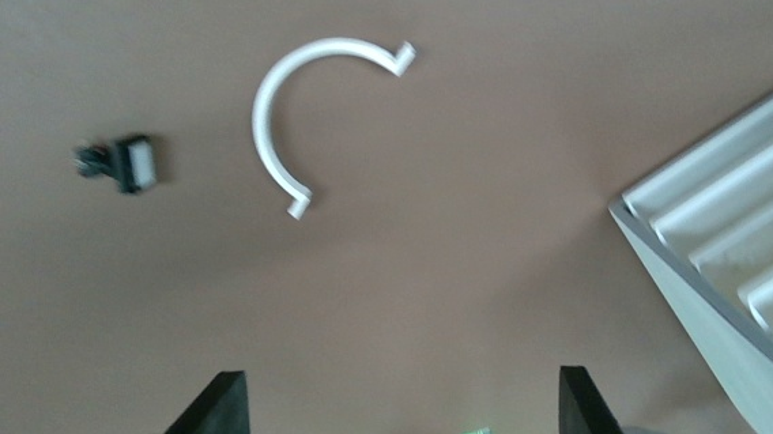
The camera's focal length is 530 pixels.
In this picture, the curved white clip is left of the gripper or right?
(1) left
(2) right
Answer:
(1)
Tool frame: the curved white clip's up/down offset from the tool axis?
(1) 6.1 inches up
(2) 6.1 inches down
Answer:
(1)
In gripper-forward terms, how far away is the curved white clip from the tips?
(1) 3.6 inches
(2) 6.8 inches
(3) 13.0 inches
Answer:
(3)
